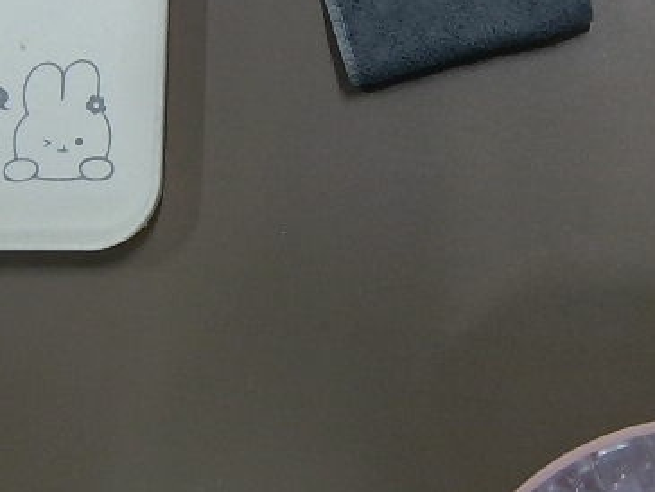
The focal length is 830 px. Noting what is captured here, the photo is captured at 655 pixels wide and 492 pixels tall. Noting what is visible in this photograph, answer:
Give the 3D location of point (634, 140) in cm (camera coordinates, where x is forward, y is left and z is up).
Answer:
(38.1, -14.4, 4.9)

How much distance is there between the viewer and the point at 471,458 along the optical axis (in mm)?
387

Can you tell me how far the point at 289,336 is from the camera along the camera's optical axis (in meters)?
0.41

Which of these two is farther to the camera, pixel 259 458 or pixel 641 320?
pixel 259 458

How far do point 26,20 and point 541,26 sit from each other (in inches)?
10.49

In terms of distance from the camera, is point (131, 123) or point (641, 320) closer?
point (641, 320)

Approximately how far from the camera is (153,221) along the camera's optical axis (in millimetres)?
421

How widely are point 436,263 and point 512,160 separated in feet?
0.20

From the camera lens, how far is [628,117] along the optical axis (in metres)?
0.38

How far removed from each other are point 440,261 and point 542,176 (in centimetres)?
6.3

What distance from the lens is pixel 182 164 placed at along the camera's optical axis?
420 mm

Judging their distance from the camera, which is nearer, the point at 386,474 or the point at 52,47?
the point at 386,474

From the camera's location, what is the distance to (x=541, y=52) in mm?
391

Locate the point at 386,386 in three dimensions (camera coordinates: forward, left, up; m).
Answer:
(0.396, -0.028, -0.066)

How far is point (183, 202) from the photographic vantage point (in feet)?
1.37

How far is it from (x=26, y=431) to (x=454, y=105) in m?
0.27

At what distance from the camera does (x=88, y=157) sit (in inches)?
16.80

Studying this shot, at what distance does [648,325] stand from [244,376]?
0.625 ft

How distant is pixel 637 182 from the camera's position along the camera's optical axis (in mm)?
380

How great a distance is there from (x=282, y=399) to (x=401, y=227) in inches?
3.94

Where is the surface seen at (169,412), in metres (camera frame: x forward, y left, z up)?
(0.414, 0.077, -0.080)

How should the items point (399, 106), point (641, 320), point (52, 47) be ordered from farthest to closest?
point (52, 47)
point (399, 106)
point (641, 320)

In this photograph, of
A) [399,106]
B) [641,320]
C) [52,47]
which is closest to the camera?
[641,320]
